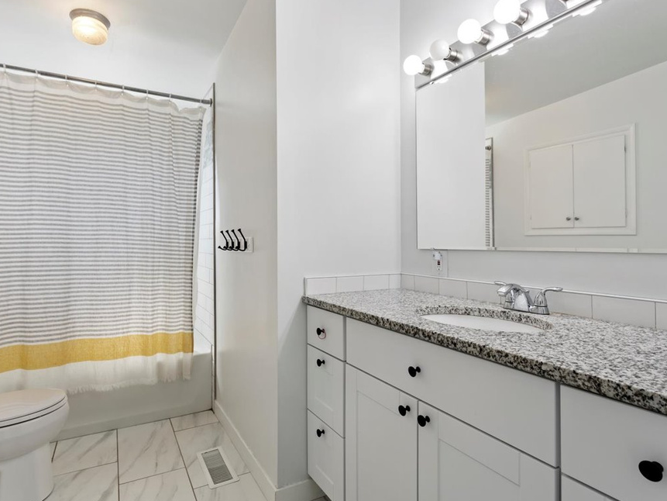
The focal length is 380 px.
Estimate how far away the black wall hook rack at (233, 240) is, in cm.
210.2
